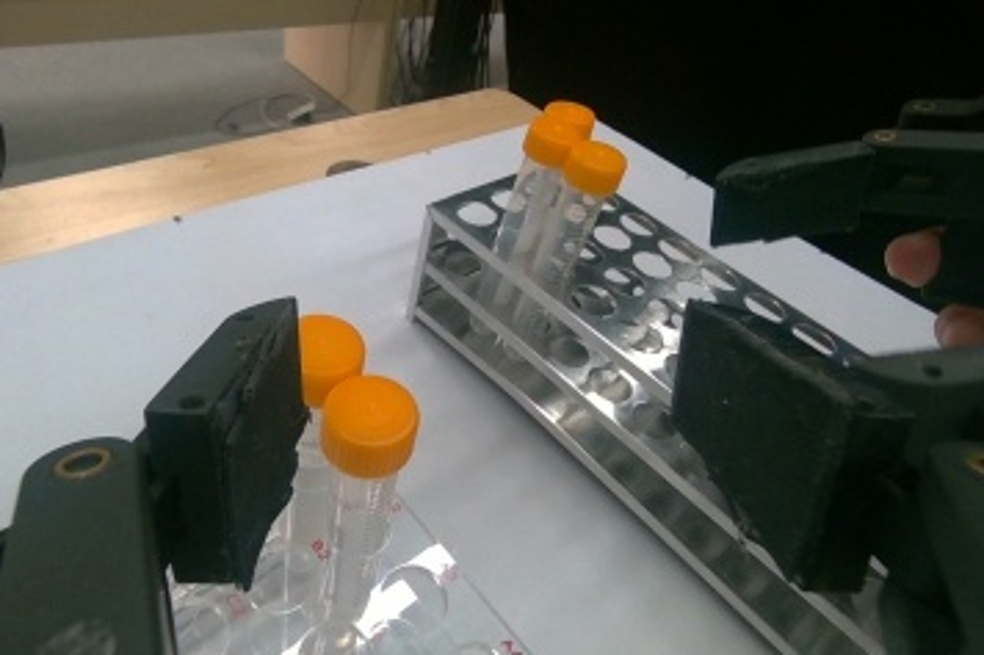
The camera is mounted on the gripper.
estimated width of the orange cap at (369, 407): 1.9 centimetres
